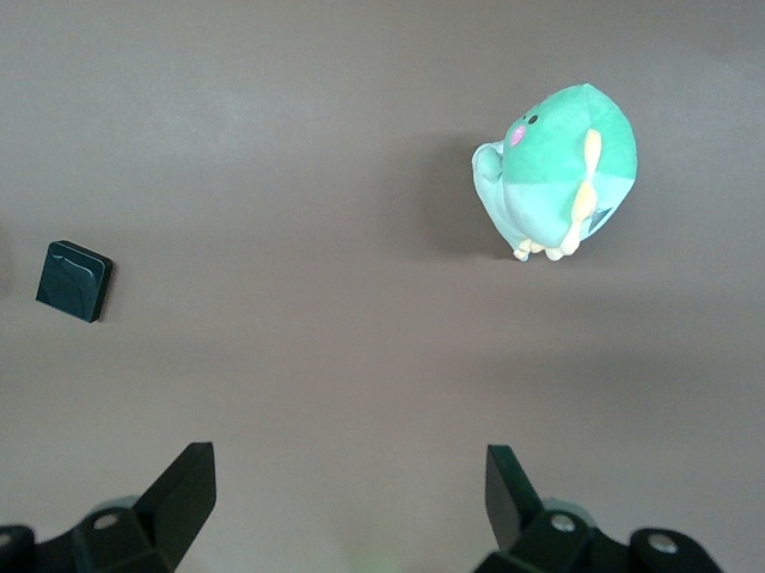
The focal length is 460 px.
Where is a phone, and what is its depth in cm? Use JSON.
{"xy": [74, 281], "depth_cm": 55.7}
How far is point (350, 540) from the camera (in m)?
0.633
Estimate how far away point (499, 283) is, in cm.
54.7
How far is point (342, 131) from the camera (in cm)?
51.9
